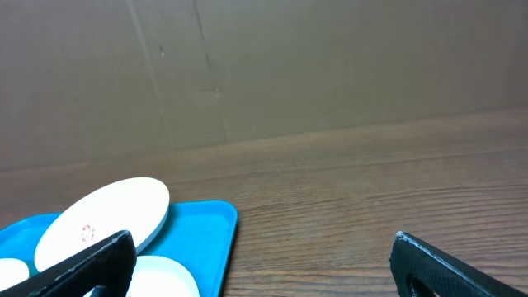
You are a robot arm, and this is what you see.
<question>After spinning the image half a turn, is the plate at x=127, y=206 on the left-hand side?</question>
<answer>no</answer>
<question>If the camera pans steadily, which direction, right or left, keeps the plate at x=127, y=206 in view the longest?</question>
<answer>left</answer>
